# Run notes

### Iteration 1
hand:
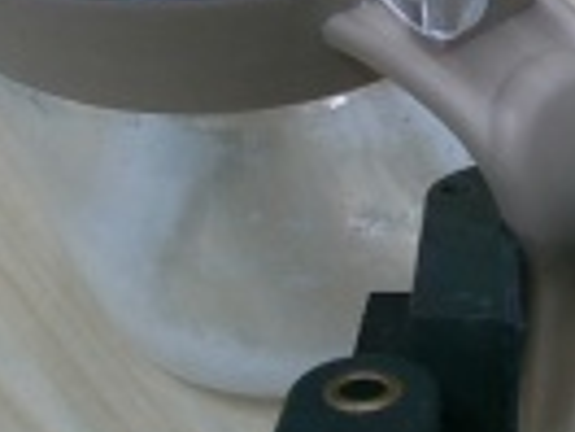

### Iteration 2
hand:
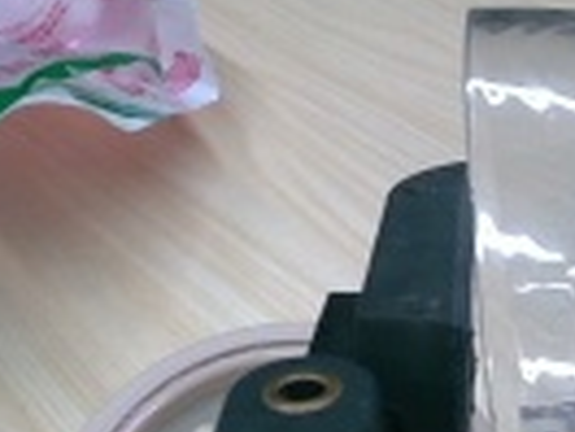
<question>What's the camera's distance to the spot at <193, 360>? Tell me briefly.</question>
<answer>19.3 cm, roughly.</answer>
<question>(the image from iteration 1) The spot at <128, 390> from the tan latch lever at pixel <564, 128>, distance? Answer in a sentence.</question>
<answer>They're about 10.8 cm apart.</answer>
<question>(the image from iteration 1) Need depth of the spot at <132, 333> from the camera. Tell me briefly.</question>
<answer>Maybe 17.3 cm.</answer>
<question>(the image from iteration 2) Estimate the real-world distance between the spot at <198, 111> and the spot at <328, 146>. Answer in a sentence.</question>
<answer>I get 6.1 cm.</answer>
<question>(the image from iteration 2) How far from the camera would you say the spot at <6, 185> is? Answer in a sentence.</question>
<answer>The camera is 38.8 cm from the spot at <6, 185>.</answer>
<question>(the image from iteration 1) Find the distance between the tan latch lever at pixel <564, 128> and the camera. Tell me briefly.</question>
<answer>Roughly 8.4 cm from the viewpoint.</answer>
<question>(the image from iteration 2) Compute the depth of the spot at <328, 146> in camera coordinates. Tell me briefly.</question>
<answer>Around 39.5 cm.</answer>
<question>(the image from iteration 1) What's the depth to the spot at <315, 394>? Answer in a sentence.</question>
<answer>That's 7.1 cm.</answer>
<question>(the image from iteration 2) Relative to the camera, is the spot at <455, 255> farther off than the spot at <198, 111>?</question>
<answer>no</answer>
